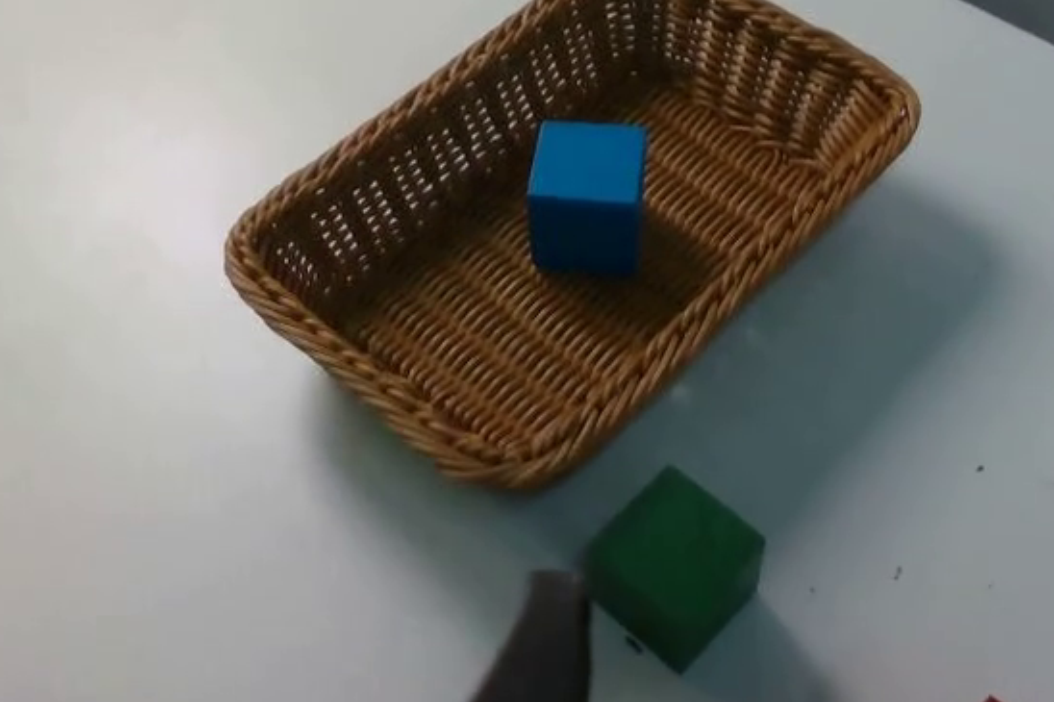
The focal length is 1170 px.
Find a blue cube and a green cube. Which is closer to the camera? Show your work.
Blue cube: at (585, 187), depth: about 53.6 cm
Green cube: at (670, 568), depth: about 44.1 cm
Depths: 44.1 < 53.6
Closer to the camera: green cube
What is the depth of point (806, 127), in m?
0.610
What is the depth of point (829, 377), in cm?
55.0
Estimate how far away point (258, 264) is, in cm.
51.3
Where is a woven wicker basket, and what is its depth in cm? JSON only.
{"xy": [385, 258], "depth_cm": 58.4}
